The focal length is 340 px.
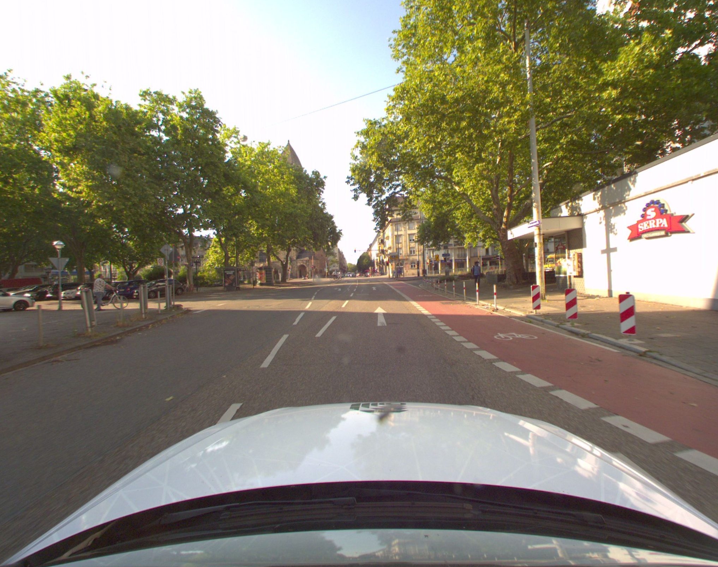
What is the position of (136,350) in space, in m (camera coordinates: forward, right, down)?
(7.37, -4.60, 1.36)

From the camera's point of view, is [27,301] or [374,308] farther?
[27,301]

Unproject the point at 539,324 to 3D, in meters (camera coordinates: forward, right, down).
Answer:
(8.83, 4.77, 1.06)

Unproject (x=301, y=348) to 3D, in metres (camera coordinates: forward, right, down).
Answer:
(6.84, -1.11, 1.24)

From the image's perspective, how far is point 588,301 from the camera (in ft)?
39.7

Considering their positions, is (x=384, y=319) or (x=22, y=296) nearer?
(x=384, y=319)

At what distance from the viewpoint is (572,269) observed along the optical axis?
15460 mm

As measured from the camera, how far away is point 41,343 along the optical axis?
7956 mm

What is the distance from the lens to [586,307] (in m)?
10.7

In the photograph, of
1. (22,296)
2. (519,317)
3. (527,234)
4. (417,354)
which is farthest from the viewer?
(22,296)

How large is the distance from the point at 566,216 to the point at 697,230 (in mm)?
6171

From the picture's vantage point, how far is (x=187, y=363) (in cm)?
596

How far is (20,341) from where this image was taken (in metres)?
8.87

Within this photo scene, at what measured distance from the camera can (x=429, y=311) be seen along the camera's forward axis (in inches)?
486

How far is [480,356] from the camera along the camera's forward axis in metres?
5.89

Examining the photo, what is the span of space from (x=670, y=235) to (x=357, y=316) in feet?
32.3

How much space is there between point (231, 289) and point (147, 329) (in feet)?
86.8

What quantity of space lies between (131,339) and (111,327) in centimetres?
206

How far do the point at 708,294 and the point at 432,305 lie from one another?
27.3ft

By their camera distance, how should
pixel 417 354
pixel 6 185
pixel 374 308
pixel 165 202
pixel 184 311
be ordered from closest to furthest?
pixel 417 354 → pixel 374 308 → pixel 184 311 → pixel 165 202 → pixel 6 185

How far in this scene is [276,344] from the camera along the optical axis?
729 cm

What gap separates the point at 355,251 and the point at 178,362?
206 ft
